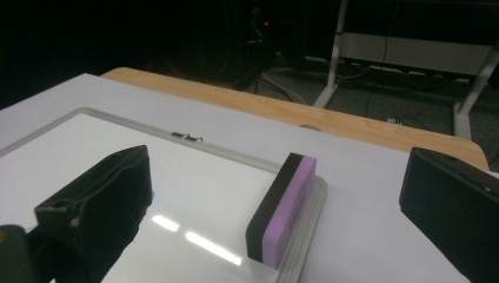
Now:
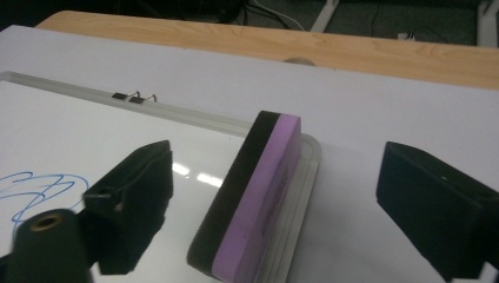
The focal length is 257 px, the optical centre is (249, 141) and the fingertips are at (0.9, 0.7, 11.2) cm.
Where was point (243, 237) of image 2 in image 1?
[282, 221]
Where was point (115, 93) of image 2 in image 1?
[174, 132]
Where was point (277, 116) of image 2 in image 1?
[301, 156]
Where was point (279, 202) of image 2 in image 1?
[300, 212]
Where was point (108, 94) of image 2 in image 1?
[168, 133]
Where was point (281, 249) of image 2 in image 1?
[299, 246]
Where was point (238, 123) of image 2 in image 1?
[268, 163]
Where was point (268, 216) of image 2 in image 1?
[294, 217]
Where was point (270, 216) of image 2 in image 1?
[295, 218]
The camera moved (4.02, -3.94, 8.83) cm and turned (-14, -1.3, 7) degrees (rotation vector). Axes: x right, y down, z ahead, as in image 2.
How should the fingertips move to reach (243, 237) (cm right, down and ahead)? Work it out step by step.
In image 1: (282, 221)
Lens distortion: small
Corrected for the turn = (282, 221) rotated by (14, 1.3, -7) degrees = (292, 151)
Shift in y = 151 − 237 = -86 px
Pixels from centre = 151 − 141 = 10 px
Depth = (focal length × move down − pixels from centre × move ahead) ÷ shift = (257 × (-3.94) − 10 × 8.83) ÷ (-86) = (-1012.58 − 88.3) ÷ (-86) = -1100.88 ÷ (-86) = 12.8 cm
Right of the camera = (x − centre x) × depth ÷ focal length = (243 − 249) × 12.8 ÷ 257 = -0.3 cm
Down from the camera = (y − centre y) × depth ÷ focal length = (237 − 141) × 12.8 ÷ 257 = 4.8 cm
Offset = (right, down, depth) − fingertips = (-0.3, 4.8, 12.8) − (0.9, 0.7, 11.2) = (-1.2, 4.1, 1.6) cm
Is that point where the fingertips would close? no
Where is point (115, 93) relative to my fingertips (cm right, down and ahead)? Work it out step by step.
In image 1: (174, 132)
Lens distortion: small
Corrected for the turn = (174, 132) rotated by (14, 1.3, -7) degrees = (173, 77)
Shift in x = 173 − 115 = 58 px
Pixels from centre = 173 − 249 = -76 px
Depth = (focal length × move right − pixels from centre × move ahead) ÷ shift = (257 × 4.02 − (-76) × 8.83) ÷ 58 = (1033.14 − (-671.08)) ÷ 58 = 1704.22 ÷ 58 = 29.4 cm
Right of the camera = (x − centre x) × depth ÷ focal length = (115 − 249) × 29.4 ÷ 257 = -15.3 cm
Down from the camera = (y − centre y) × depth ÷ focal length = (93 − 141) × 29.4 ÷ 257 = -5.5 cm
Offset = (right, down, depth) − fingertips = (-15.3, -5.5, 29.4) − (0.9, 0.7, 11.2) = (-16.2, -6.2, 18.2) cm
Is that point where the fingertips would close? no
